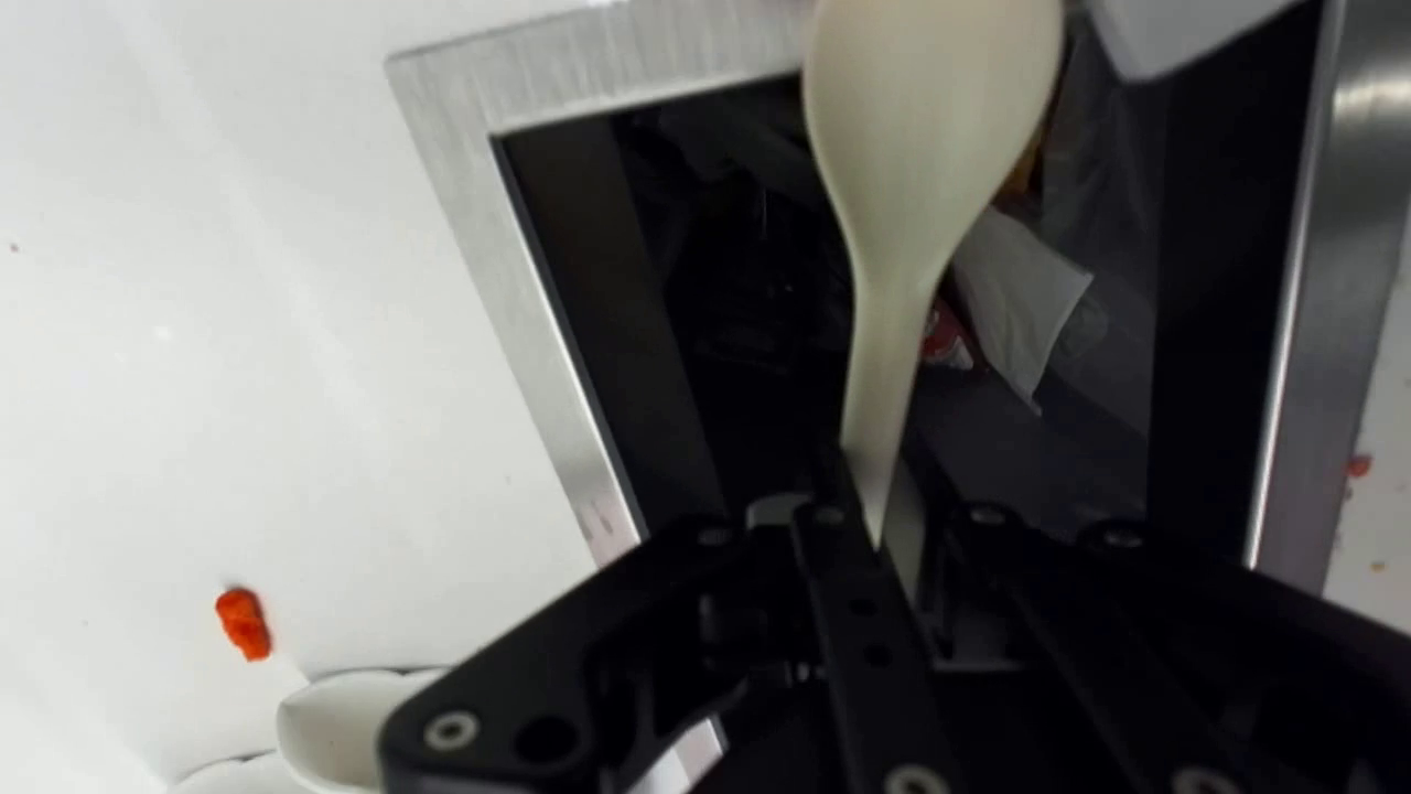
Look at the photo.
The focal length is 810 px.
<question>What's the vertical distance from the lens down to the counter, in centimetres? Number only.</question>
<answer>16.1</answer>
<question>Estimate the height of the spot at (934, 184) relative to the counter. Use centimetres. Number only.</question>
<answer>2.6</answer>
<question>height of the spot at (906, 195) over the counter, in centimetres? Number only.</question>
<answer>2.7</answer>
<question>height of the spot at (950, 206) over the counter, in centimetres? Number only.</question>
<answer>2.6</answer>
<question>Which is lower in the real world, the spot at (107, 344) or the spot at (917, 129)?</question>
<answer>spot at (107, 344)</answer>
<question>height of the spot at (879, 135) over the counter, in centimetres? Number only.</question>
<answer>2.6</answer>
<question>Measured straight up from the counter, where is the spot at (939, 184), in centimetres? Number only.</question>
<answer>2.6</answer>
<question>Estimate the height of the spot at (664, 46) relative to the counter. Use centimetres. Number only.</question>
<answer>0.0</answer>
